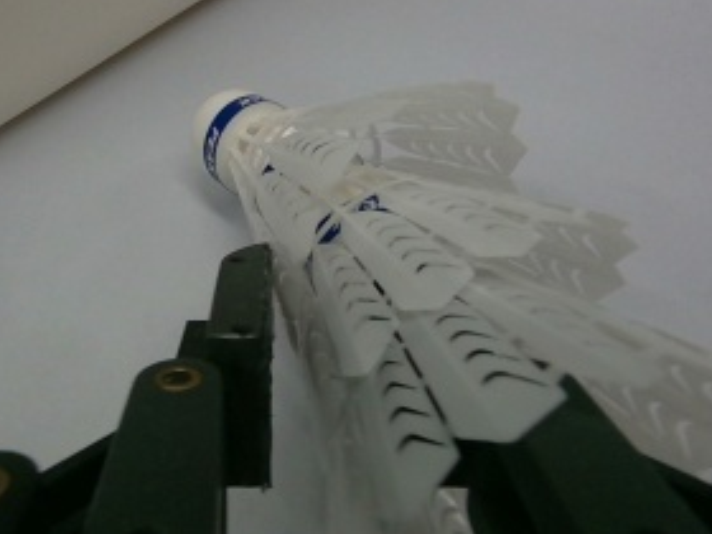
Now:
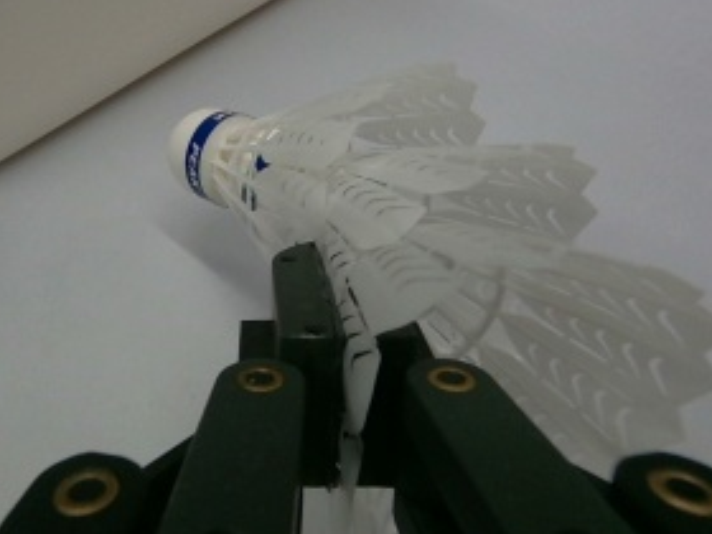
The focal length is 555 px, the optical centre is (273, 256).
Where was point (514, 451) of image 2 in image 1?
on the gripper
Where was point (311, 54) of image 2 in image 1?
[330, 15]
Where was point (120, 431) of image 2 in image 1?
hidden
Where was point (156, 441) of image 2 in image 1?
hidden
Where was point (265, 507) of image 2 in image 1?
on the gripper
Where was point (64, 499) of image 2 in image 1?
on the gripper
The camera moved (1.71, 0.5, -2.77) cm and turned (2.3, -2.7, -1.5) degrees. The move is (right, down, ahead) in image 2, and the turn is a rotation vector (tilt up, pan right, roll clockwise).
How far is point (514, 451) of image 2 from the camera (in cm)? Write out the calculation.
Same point in image 1: it moves with the camera, so can't triangulate
Depth by eye ≈ 5.7 cm
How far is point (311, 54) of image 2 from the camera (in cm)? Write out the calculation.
Same point in image 1: (330, 15)
Lens distortion: small
Corrected for the turn = (330, 15) rotated by (-2.3, 2.7, 1.5) degrees = (361, 42)
Disparity in x = 361 - 311 = 50 px
Pixels from centre = 361 - 273 = 88 px
Depth = (focal length · move right - pixels from centre · move ahead) / disparity = (555 · 1.71 - 88 · (-2.77)) / 50 = (949.05 - (-243.76)) / 50 = 1192.81 / 50 = 23.9 cm
